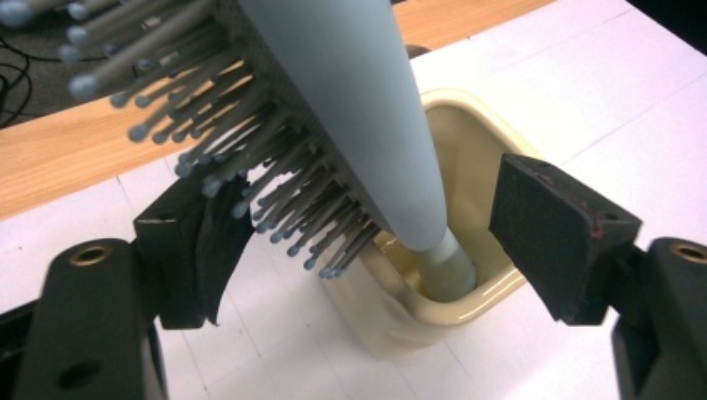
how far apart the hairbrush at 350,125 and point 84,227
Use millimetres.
230 millimeters.
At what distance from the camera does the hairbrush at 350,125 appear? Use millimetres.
69 millimeters.
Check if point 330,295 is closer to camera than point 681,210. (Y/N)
Y.
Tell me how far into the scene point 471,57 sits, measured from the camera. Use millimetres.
330 millimeters.
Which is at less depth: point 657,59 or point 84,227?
Point 84,227.
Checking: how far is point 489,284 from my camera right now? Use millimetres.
113 millimeters.
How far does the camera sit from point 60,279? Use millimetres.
63 millimeters.
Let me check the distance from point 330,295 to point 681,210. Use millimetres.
266 millimeters.
